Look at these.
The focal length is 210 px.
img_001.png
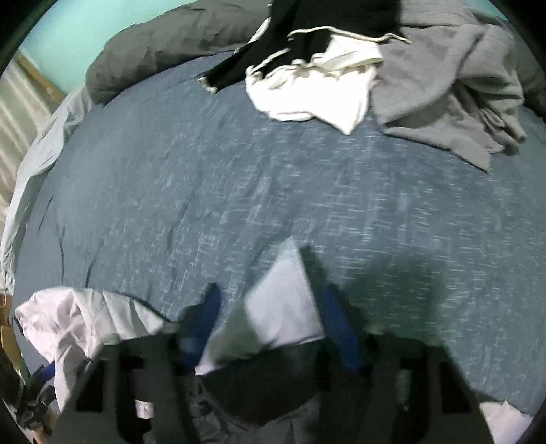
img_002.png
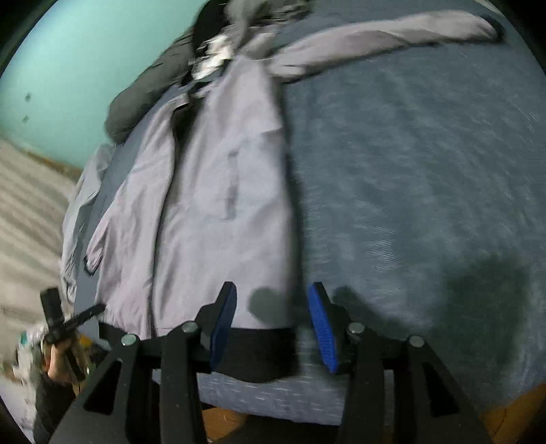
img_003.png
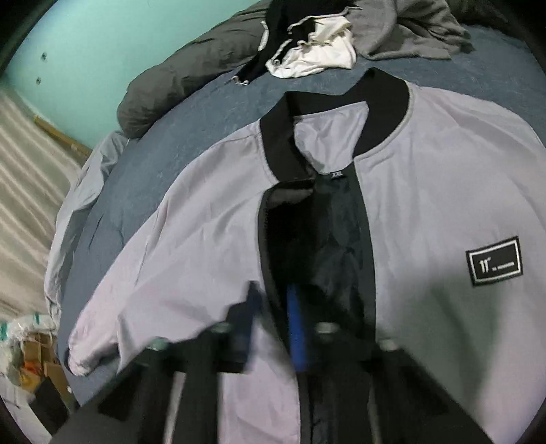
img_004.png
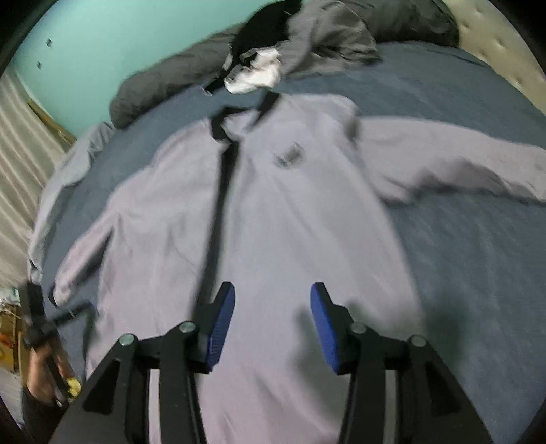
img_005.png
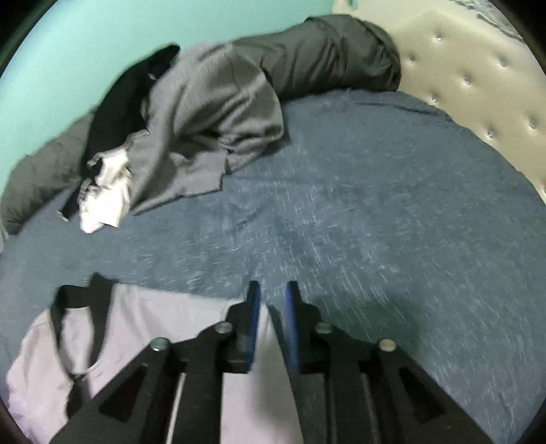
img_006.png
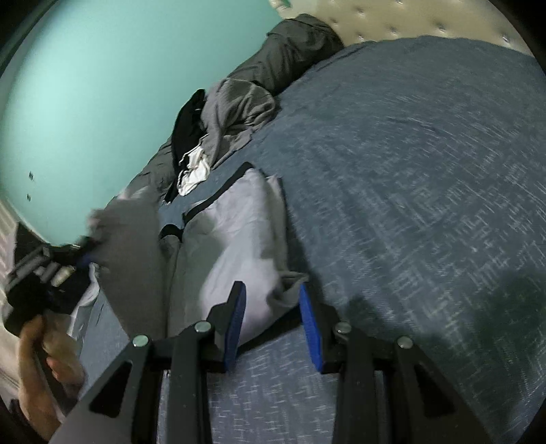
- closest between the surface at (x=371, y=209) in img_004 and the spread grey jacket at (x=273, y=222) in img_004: surface at (x=371, y=209) in img_004
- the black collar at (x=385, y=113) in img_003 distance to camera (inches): 5.9
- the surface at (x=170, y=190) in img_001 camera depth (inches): 9.5
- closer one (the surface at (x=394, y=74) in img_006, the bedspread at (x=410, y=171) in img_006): bedspread at (x=410, y=171) in img_006
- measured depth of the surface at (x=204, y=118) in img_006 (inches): 25.7
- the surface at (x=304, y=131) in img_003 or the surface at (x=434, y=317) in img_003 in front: surface at (x=434, y=317) in img_003
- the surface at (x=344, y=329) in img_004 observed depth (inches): 3.0
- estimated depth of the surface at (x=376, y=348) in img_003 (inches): 2.6
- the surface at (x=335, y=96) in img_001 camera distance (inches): 7.8
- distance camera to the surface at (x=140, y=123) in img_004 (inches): 29.9
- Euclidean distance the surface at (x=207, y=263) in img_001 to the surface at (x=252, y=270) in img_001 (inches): 1.8
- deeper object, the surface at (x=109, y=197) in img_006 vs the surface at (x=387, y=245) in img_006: surface at (x=109, y=197) in img_006
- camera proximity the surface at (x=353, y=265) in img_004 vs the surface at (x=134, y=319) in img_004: surface at (x=353, y=265) in img_004
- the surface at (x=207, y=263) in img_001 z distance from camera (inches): 7.4
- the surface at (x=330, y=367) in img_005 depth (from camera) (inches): 2.3
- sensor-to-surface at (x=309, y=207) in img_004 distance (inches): 8.5
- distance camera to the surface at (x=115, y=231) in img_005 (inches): 11.3
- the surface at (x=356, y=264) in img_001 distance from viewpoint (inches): 6.2
